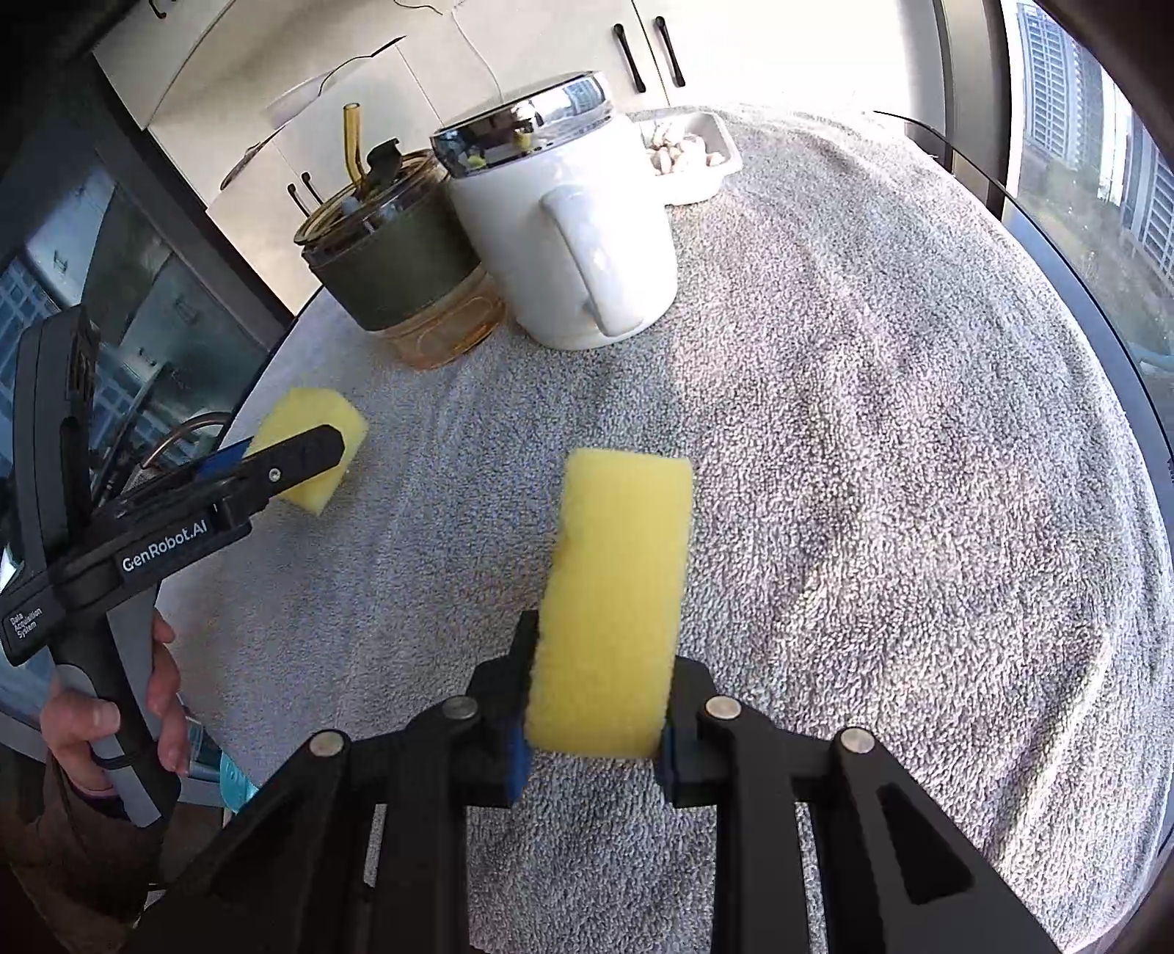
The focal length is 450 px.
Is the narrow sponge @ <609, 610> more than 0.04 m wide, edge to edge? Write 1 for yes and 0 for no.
0

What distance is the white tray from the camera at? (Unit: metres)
0.226

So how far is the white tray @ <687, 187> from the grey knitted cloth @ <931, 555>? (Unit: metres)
0.250

